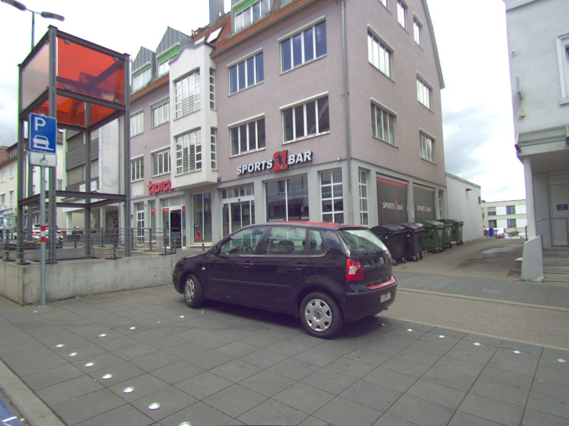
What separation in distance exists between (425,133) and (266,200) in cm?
1016

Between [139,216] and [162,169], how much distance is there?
4.66 metres

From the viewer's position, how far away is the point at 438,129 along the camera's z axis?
2211 centimetres

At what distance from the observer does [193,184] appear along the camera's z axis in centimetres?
1768

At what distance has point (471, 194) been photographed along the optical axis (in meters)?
27.8

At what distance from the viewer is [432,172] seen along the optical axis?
2040 cm

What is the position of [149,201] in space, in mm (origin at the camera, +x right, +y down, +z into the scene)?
(-8454, -701, 21798)

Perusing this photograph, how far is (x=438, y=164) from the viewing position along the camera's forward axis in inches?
848

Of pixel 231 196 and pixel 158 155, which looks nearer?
pixel 231 196

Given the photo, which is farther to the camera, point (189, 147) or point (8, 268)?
point (189, 147)

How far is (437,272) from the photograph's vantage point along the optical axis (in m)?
11.1

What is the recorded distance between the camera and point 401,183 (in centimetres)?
1709

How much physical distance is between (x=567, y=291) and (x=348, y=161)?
7118 millimetres

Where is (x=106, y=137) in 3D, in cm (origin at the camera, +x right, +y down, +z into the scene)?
(-1373, -565, 2649)

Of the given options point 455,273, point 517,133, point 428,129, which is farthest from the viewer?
point 428,129

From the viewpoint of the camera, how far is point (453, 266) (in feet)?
41.4

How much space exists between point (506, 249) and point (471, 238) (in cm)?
1021

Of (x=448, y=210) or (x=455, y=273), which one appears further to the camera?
(x=448, y=210)

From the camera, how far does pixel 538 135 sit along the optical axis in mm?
9870

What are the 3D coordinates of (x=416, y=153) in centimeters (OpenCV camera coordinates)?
(675, -298, 1864)

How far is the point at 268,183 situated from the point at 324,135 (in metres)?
3.46

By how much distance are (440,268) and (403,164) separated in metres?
6.44

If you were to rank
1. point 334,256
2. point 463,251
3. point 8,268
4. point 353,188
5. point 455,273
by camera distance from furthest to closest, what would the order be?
point 463,251
point 353,188
point 455,273
point 8,268
point 334,256
